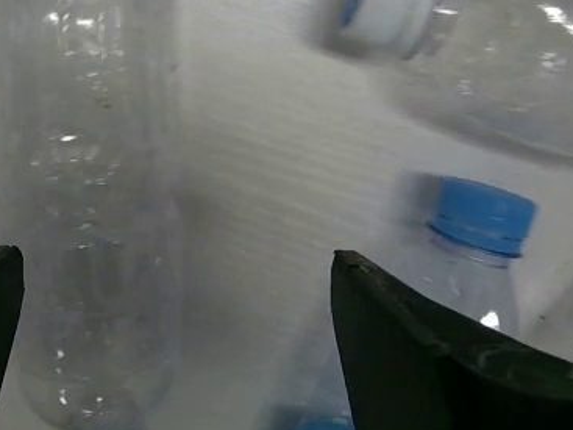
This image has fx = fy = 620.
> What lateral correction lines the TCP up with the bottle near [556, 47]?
Right: 13.4 cm.
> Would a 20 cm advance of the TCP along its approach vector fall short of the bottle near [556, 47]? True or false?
False.
